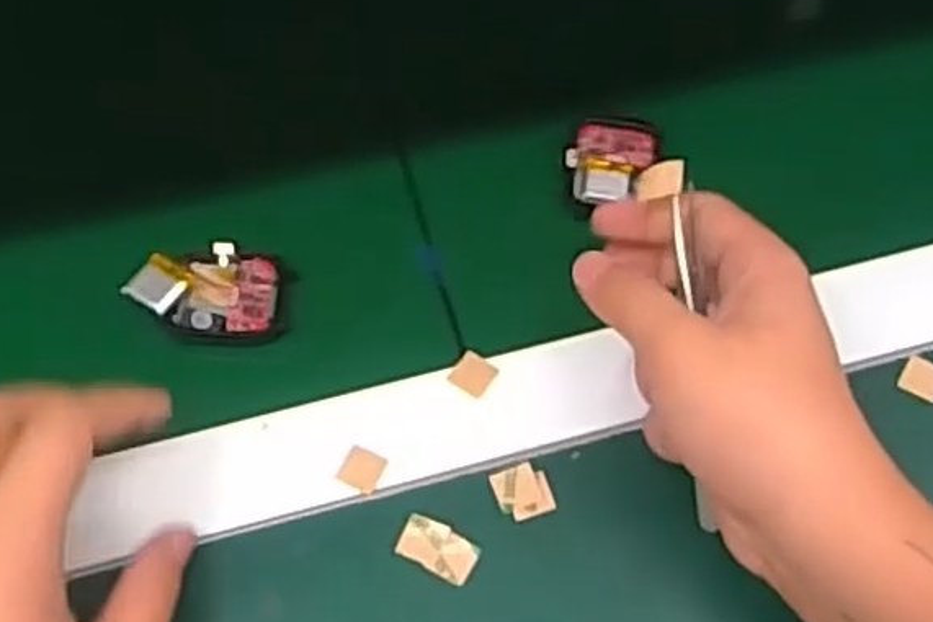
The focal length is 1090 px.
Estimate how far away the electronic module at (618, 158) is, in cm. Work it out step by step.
Edge pixels: (564, 157), (661, 157)
Real size ~ 4.0 cm
Size in the image = 661 - 564 = 97 px
Distance from the camera = focal length * real size / size in the image = 1090 * 4.0 / 97 = 44.9 cm
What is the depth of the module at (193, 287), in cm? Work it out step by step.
Edge pixels: (121, 287), (285, 296)
Real size ~ 6.2 cm
Size in the image = sqrt((285 - 121)**2 + (296 - 287)**2) = 164 px
Distance from the camera = focal length * real size / size in the image = 1090 * 6.2 / 164 = 41.2 cm
